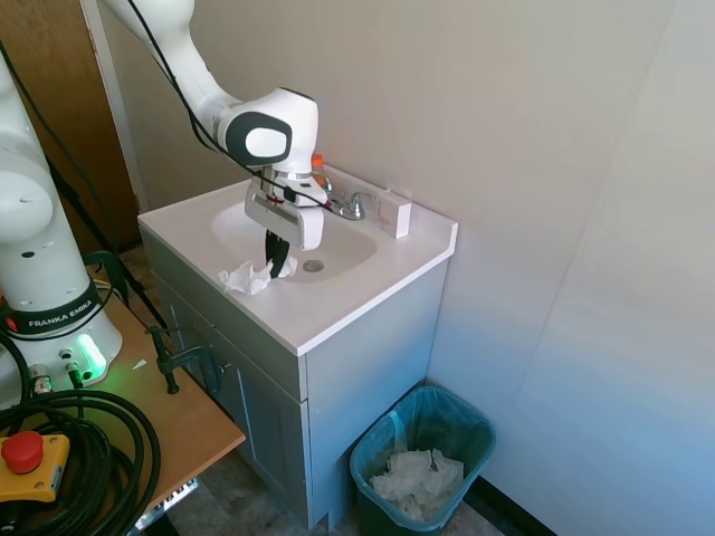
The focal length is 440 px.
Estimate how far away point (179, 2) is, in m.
0.542
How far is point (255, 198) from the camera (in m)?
0.853
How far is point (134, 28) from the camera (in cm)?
56.1
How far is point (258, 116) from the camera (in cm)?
66.9
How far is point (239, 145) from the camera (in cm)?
67.0
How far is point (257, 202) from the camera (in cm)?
84.5
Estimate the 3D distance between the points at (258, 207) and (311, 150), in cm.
16.3
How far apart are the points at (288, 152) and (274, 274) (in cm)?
25.0
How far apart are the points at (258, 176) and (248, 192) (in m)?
0.037
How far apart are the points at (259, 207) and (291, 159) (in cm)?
13.9
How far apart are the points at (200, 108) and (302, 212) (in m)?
0.238
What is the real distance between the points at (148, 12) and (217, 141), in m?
0.199
